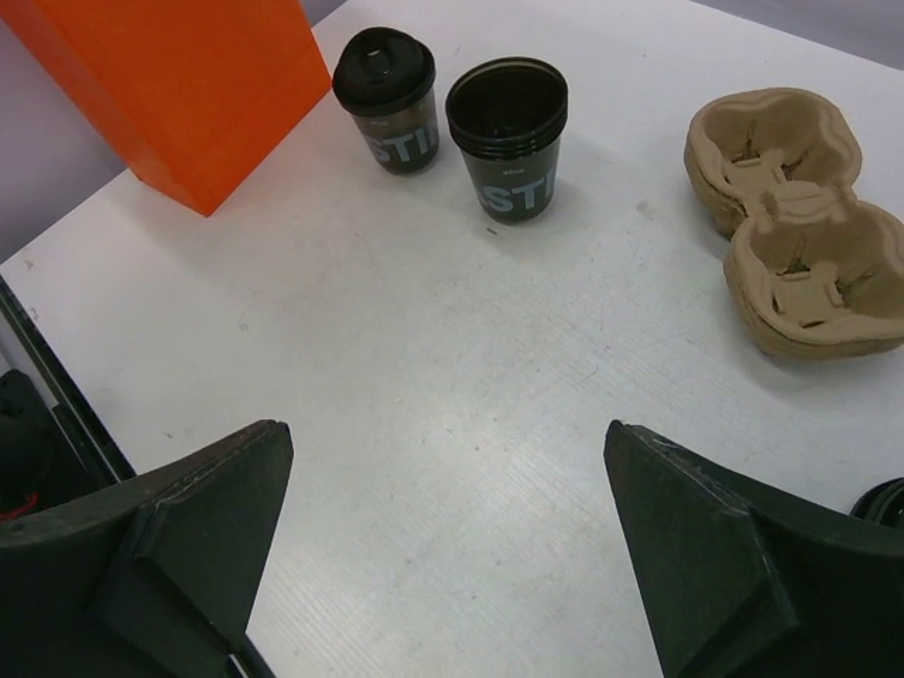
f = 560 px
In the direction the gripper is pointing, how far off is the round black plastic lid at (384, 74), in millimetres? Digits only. 370
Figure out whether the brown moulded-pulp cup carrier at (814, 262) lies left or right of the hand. right
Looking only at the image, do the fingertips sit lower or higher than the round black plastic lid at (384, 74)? lower
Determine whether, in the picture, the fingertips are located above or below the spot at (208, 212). below
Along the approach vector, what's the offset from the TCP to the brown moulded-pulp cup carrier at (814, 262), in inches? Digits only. 8.2
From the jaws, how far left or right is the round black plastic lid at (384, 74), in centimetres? left 4.9
